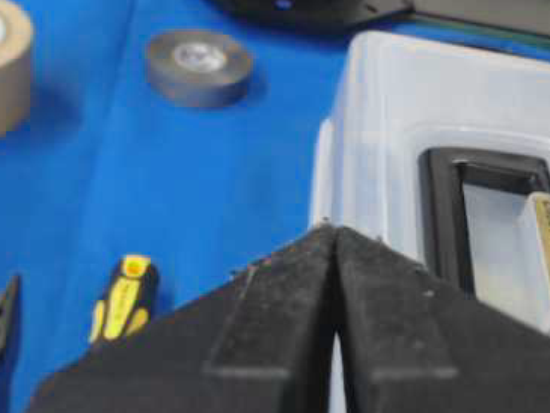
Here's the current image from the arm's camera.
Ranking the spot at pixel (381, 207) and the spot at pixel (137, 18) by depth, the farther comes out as the spot at pixel (137, 18).
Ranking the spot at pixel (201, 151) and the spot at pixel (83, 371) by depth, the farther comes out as the spot at pixel (201, 151).
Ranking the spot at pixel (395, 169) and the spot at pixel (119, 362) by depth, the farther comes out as the spot at pixel (395, 169).
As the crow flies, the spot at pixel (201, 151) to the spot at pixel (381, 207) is 18.9 centimetres.
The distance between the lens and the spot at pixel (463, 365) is 9.9 centimetres.
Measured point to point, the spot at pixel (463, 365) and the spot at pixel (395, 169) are 30.6 centimetres apart.
